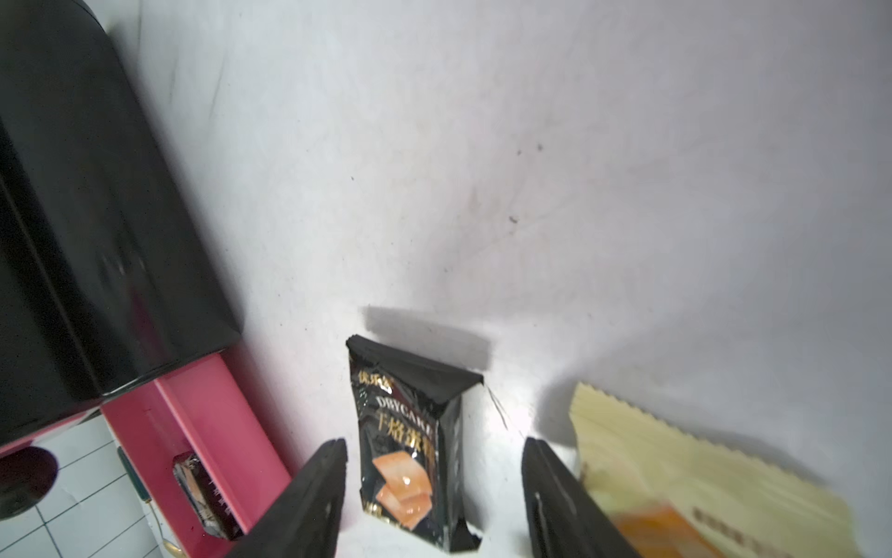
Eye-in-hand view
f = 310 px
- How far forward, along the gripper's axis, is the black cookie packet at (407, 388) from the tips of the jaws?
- 1.3 centimeters more.
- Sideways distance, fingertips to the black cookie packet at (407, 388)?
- Something like 1.1 centimeters to the left.
